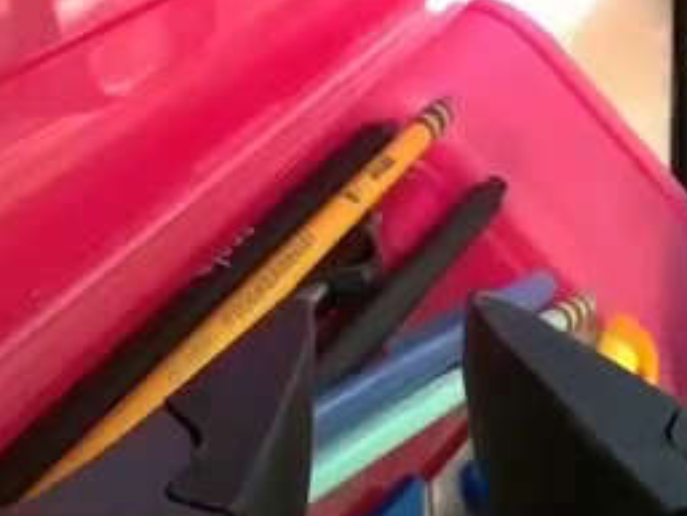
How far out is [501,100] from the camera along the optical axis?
0.25 m

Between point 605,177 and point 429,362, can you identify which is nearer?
point 429,362

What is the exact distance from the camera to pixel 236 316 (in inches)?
6.71

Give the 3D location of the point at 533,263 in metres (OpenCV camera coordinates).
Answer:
(0.053, 0.001, 0.248)

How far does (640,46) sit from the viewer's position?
0.39 metres

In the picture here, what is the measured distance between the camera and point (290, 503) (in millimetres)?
93

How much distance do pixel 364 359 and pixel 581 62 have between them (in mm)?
198

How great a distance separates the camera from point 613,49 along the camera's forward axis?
1.201 ft

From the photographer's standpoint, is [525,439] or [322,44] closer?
[525,439]

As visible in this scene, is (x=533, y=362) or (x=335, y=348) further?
(x=335, y=348)

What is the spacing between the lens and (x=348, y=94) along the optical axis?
22.8 cm

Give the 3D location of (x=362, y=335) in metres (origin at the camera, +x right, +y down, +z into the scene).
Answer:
(0.004, 0.017, 0.192)

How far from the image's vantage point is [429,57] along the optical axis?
0.817 feet

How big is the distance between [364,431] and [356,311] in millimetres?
33

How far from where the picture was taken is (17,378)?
145 mm

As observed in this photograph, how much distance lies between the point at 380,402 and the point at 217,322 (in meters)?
0.04
